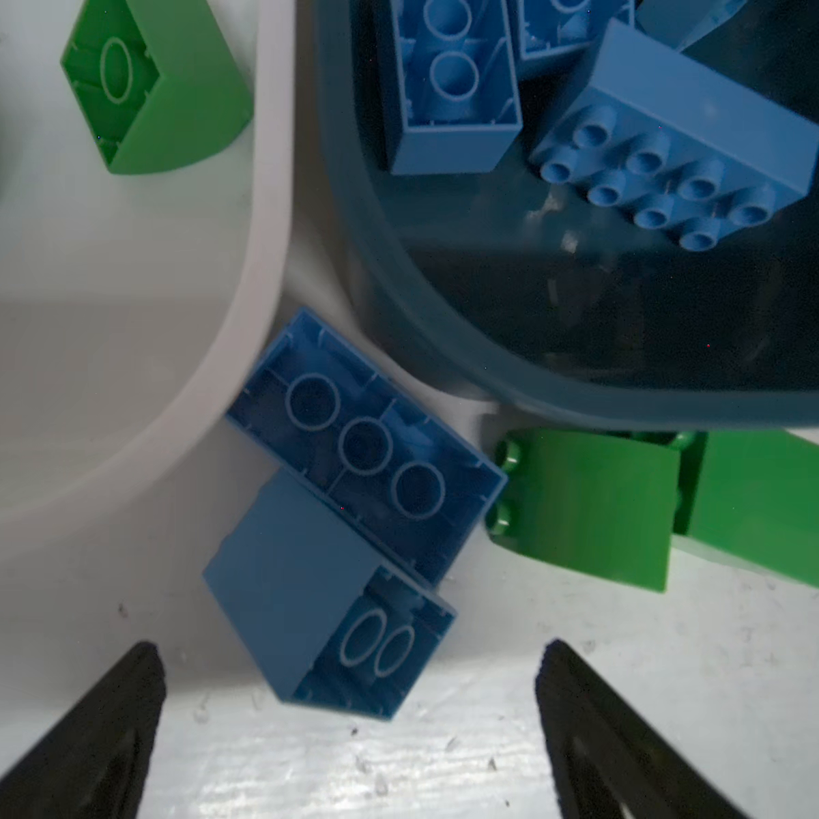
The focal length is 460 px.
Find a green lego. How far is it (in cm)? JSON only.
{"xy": [160, 89], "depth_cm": 10.5}
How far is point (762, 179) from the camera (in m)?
0.12
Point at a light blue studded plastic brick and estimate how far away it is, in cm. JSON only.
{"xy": [665, 140], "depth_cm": 11.8}
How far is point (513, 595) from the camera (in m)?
0.13
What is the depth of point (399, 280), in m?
0.07
